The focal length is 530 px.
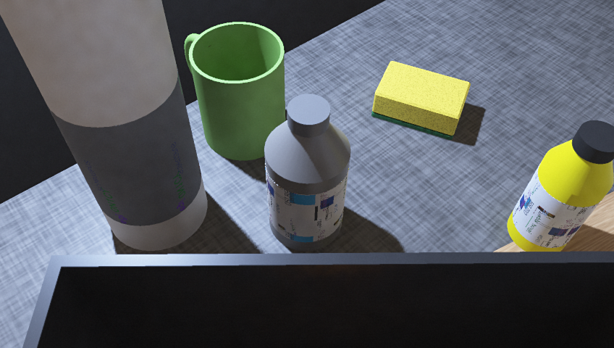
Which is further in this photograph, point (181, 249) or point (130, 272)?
point (181, 249)

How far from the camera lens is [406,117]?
0.54 meters

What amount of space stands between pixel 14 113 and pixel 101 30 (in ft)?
1.52

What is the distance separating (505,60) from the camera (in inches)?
24.20

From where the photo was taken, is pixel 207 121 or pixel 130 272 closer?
pixel 130 272

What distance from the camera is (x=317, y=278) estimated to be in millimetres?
266

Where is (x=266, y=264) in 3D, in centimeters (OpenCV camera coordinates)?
(-2.0, 4.3, 25.4)

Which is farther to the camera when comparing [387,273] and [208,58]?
[208,58]

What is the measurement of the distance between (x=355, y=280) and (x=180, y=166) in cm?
18.5

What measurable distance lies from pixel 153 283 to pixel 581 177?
0.30m

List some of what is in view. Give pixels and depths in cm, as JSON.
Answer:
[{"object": "sponge", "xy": [420, 99], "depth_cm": 52.4}, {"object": "bottle", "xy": [565, 190], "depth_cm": 38.7}, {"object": "mug", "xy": [239, 103], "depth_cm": 45.5}]

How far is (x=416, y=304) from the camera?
293 mm

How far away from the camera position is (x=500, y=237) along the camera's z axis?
467 mm

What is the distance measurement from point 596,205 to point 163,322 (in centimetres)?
32.2

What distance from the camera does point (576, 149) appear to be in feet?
1.23

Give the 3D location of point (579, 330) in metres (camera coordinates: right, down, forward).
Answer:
(0.169, 0.097, 0.327)

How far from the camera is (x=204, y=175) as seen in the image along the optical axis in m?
0.50

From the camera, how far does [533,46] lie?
63.1 cm
